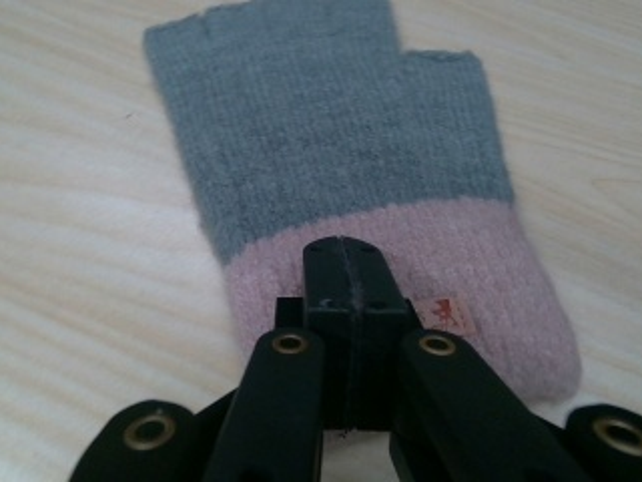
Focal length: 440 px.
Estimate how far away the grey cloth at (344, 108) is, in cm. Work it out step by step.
Actual size: about 11.2 cm
Edges: (180, 144), (484, 79)
Size in pixels = sqrt((484 - 180)^2 + (144 - 79)^2) = 311 px
Depth = focal length * actual size / size in pixels = 440 * 11.2 / 311 = 15.8 cm
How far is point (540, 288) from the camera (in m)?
0.127
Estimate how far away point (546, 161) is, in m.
0.146
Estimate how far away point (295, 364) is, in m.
0.066
